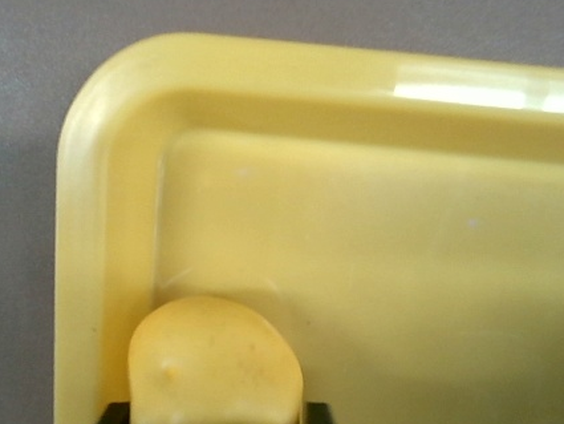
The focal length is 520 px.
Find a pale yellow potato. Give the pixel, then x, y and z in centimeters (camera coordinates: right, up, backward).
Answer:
[214, 386], at (-1.7, -4.4, -12.7)

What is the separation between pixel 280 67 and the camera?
0.159 m

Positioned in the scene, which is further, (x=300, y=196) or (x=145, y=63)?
(x=300, y=196)

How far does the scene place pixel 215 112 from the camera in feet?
0.560

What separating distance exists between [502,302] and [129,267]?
0.133m

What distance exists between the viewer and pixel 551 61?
175 mm

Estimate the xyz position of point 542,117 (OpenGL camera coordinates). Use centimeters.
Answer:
(8.0, 2.9, -16.6)

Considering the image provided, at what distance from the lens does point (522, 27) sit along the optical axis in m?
0.174

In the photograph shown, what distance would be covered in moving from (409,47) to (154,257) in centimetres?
11.1

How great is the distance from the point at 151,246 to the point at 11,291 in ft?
0.180

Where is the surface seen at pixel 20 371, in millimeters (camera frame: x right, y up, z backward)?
(-98, -60, -182)

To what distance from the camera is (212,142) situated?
178 mm

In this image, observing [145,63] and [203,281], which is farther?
[203,281]

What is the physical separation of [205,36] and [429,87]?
6.8cm

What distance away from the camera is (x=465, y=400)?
7.49 inches

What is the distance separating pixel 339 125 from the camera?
0.173 meters

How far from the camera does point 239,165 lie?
17.9 cm
